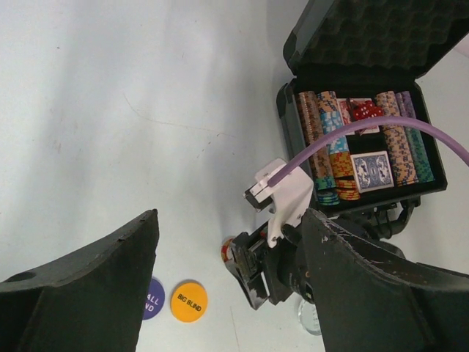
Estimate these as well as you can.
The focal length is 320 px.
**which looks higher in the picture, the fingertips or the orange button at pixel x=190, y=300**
The fingertips

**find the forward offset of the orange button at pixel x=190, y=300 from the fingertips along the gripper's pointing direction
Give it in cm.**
5.4 centimetres

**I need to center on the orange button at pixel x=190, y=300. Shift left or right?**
Left

